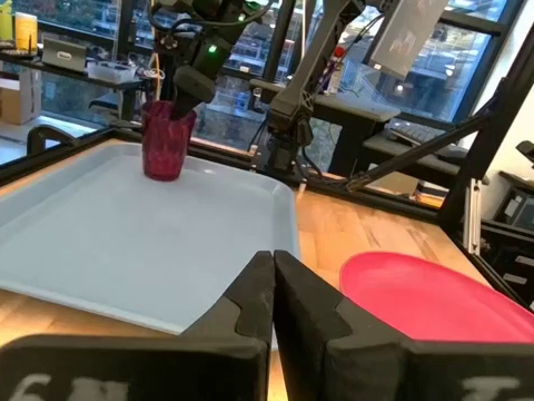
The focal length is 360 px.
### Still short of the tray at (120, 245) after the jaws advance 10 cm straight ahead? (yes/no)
yes

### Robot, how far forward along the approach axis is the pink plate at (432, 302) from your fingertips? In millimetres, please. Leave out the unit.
294

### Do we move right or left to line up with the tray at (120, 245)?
left

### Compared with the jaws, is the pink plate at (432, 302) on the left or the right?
right

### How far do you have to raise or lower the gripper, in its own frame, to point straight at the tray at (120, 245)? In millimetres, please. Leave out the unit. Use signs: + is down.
135

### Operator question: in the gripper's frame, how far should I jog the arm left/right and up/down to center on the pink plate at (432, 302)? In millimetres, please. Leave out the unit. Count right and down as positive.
(240, 221)

